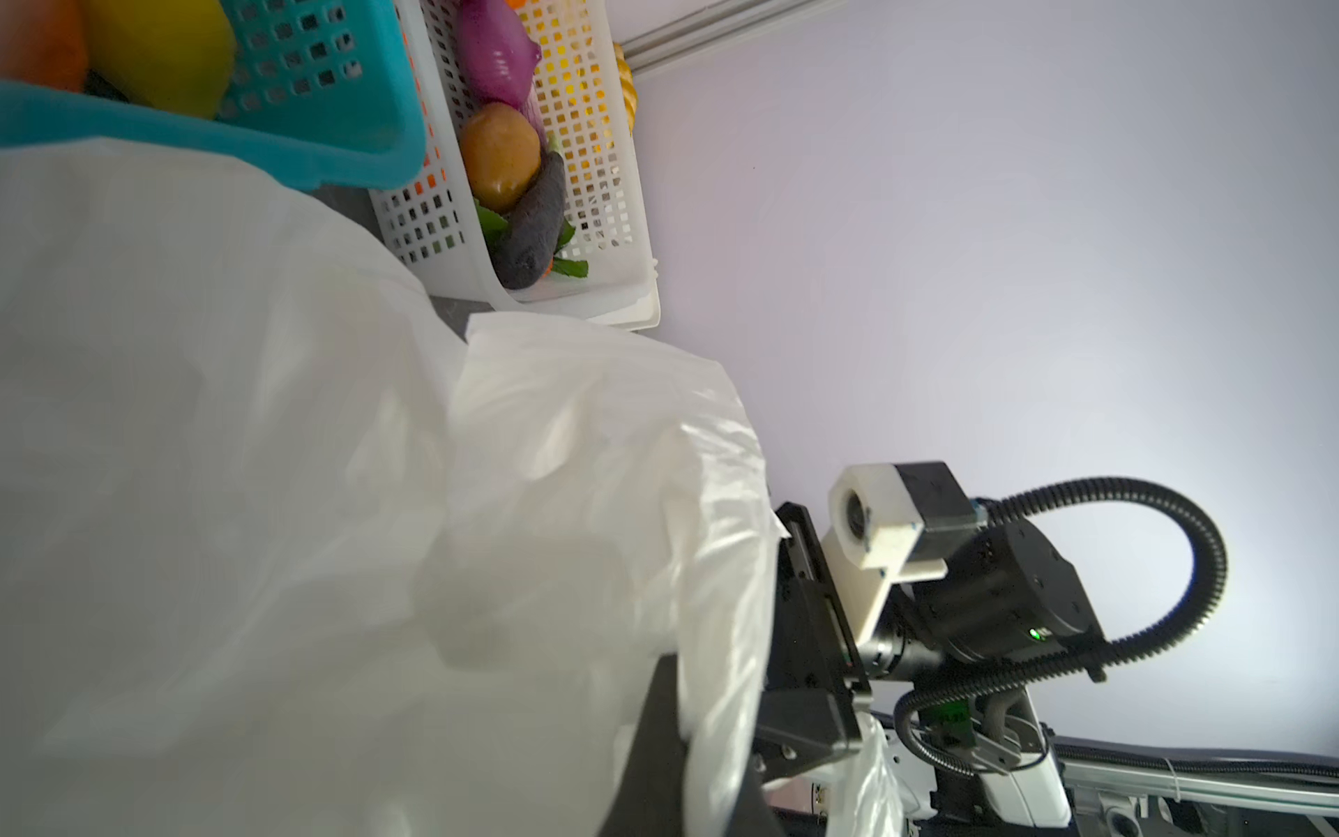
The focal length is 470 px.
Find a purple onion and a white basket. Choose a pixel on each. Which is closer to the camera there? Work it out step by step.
Purple onion: pixel (499, 54), depth ≈ 36.8 cm
White basket: pixel (425, 213), depth ≈ 28.2 cm
Depths: 28.2 < 36.8
Answer: white basket
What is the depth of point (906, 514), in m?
0.183
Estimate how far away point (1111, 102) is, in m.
0.559
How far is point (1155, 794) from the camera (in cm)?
62.2
